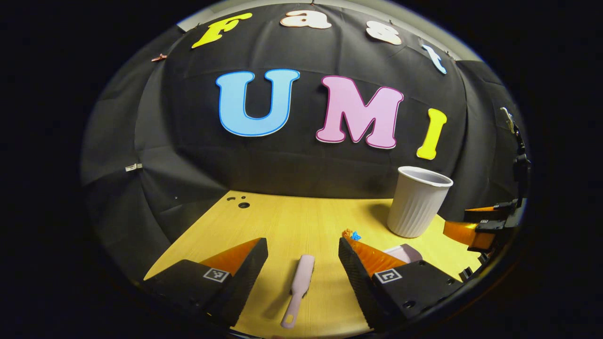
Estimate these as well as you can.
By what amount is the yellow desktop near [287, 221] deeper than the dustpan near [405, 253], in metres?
roughly 0.213 m
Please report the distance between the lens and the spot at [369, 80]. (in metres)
roughly 0.459 m
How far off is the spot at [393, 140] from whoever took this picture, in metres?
roughly 0.564 m
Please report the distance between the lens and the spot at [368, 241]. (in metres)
roughly 0.432 m
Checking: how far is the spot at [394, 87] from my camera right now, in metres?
roughly 0.466 m
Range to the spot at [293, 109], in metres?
roughly 0.519 m
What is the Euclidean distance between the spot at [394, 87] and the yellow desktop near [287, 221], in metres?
roughly 0.787 m
